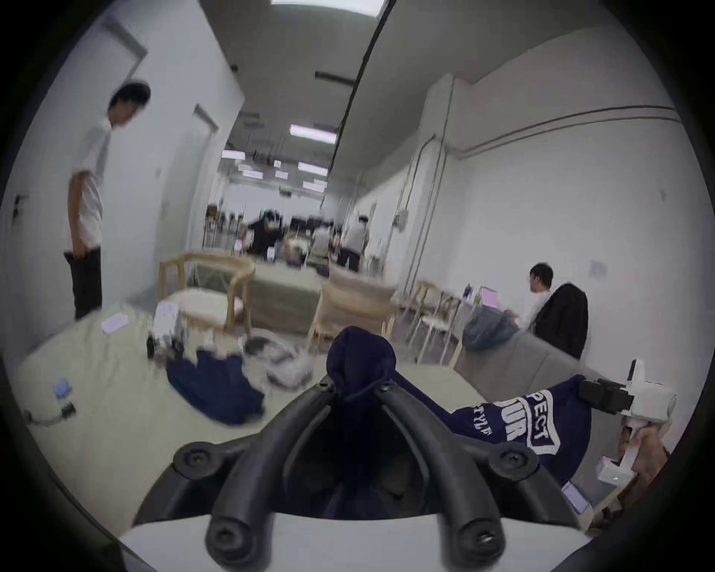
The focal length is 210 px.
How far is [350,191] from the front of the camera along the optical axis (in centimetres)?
753.8

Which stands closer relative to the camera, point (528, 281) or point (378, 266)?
point (528, 281)

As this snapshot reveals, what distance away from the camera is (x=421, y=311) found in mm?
2913

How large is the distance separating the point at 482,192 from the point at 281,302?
328.8 centimetres

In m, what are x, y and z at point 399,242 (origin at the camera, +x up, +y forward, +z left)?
(0.868, 4.085, -0.813)

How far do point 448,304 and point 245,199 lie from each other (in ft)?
25.747

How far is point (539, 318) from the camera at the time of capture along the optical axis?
46.67 inches

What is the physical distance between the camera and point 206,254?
1.270 meters

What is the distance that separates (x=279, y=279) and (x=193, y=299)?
0.907 m

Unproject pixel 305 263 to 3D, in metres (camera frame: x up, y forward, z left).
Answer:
(0.527, 4.587, 1.149)

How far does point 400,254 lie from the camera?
3.933 meters

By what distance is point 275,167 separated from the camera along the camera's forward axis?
683.3cm

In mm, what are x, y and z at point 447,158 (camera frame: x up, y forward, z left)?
(2436, 3304, -1699)

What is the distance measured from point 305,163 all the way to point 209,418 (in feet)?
27.609

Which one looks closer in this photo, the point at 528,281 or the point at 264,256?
the point at 528,281

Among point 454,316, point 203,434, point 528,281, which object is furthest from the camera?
point 454,316

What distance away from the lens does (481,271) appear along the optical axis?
8.650ft

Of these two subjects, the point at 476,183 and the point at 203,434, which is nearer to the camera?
the point at 203,434

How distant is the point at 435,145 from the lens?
10.706 ft

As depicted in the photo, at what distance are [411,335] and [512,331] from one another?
7.107 feet

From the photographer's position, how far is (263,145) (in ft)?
21.552

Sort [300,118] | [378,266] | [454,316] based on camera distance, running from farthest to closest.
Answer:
1. [300,118]
2. [378,266]
3. [454,316]

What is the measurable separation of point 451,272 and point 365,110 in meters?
5.673
